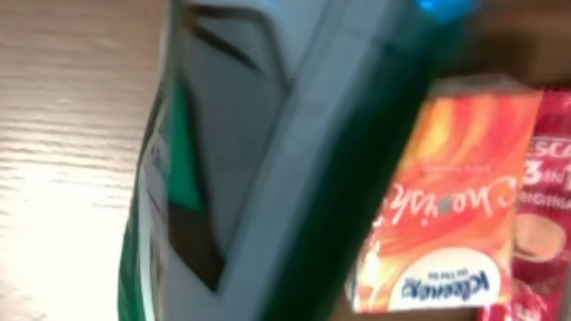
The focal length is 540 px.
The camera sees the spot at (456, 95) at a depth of 165 mm.
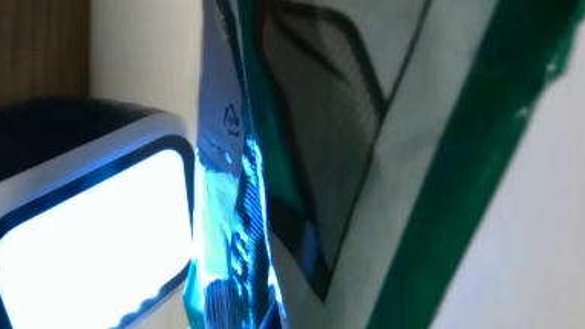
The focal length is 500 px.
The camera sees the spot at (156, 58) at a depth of 252 mm.
